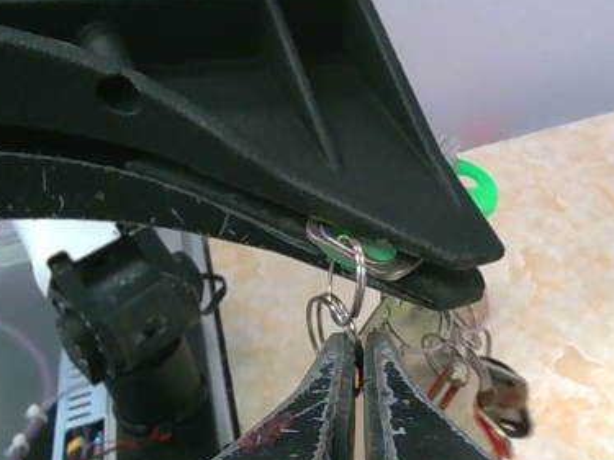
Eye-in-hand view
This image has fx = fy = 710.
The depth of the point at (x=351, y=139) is 6.0 in.
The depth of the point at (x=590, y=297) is 21.5 in.
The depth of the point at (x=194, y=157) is 5.8 in.
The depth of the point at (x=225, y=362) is 22.5 in.
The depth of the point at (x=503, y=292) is 22.4 in.
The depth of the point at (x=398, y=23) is 28.8 in.
